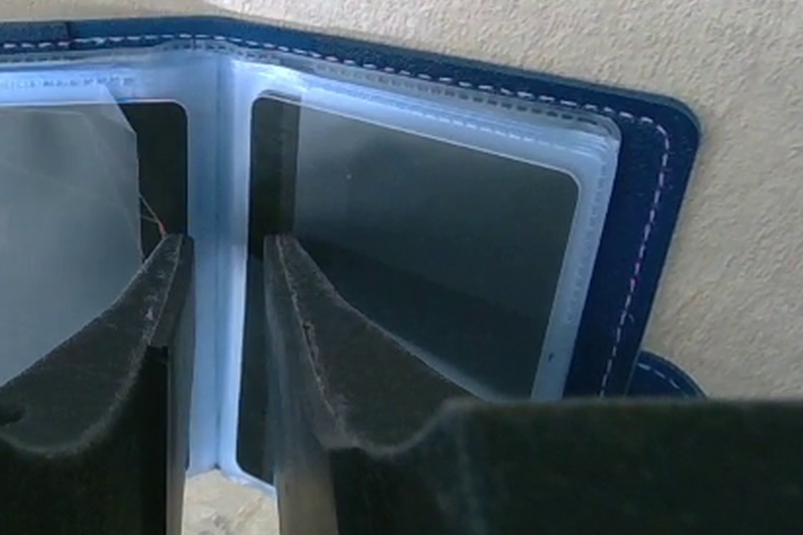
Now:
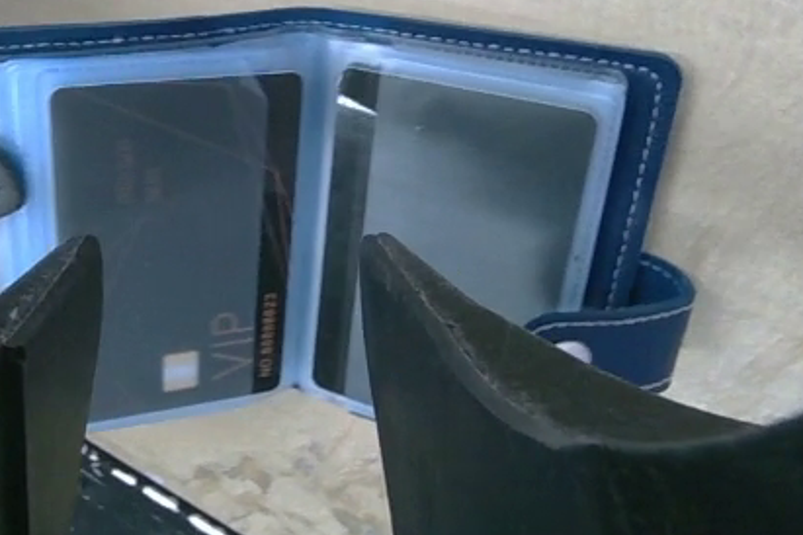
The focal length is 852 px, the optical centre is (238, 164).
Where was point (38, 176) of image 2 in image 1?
moved
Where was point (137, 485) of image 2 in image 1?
out of view
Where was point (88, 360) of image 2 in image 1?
on the gripper
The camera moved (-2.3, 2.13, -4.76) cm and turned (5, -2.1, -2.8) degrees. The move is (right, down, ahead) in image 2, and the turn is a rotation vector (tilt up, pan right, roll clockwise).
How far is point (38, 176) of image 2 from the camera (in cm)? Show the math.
Match in image 1: it moved, so can't triangulate
Depth ≈ 17.6 cm
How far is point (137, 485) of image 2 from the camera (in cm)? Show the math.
Match in image 1: out of view, so can't triangulate
Depth ≈ 28.2 cm
